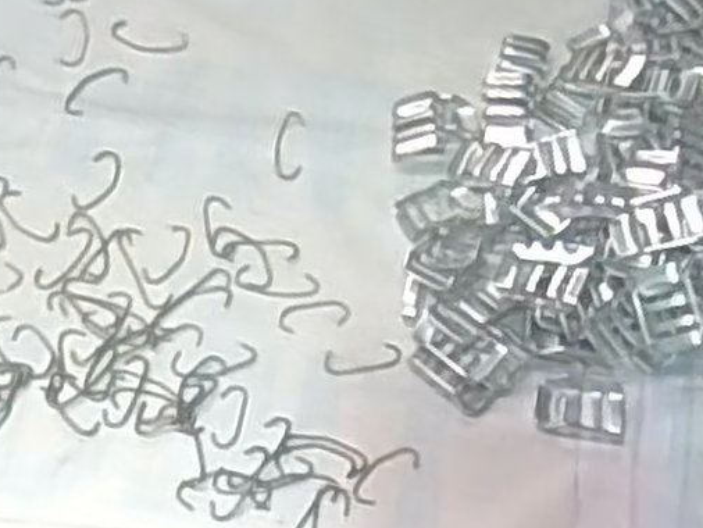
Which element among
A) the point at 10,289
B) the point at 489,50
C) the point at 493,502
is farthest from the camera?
the point at 489,50

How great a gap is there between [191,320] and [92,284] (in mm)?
48

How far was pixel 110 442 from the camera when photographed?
45.6cm

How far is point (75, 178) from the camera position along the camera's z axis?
0.520m

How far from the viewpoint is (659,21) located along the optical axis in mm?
567

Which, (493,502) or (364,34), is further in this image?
(364,34)

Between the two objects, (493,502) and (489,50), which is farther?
(489,50)

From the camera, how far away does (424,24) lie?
1.878ft

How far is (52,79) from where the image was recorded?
0.548m

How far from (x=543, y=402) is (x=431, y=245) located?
0.290ft

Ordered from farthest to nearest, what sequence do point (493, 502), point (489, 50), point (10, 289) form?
1. point (489, 50)
2. point (10, 289)
3. point (493, 502)

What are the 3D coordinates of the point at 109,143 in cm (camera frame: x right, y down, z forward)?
(-11.5, -5.7, 53.0)

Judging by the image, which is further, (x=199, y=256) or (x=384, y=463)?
(x=199, y=256)

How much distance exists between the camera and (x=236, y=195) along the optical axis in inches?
20.50

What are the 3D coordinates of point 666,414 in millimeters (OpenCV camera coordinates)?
(134, 64, 471)

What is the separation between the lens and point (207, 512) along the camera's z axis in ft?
1.447

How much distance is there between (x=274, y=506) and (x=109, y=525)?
67 mm

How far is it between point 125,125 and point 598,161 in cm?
22.4

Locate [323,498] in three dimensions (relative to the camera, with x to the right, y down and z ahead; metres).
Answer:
(-0.012, 0.095, 0.446)

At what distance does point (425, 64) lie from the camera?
1.824 feet

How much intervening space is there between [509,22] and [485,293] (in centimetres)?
16.9

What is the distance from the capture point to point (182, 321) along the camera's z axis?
48.7 centimetres

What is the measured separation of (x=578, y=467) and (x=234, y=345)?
0.155 m
